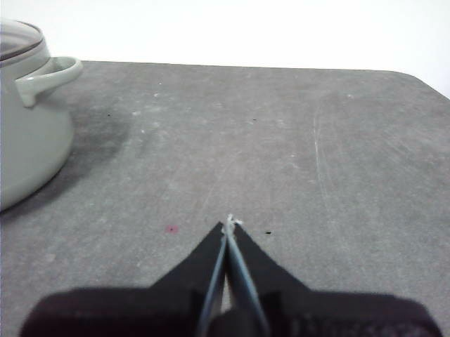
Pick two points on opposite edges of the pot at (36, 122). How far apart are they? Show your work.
True size ≈ 15.0 cm
Edges: (41, 32), (41, 185)
Apparent size = 185 - 32 = 153 px
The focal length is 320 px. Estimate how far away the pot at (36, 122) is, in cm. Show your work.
Depth = focal length × true size / apparent size = 320 × 15.0 / 153 = 31.4 cm
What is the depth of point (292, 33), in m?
0.664
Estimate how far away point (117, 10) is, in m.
0.642
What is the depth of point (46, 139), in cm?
30.1
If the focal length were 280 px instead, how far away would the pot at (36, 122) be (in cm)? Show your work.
Depth = focal length × true size / apparent size = 280 × 15.0 / 153 = 27.5 cm
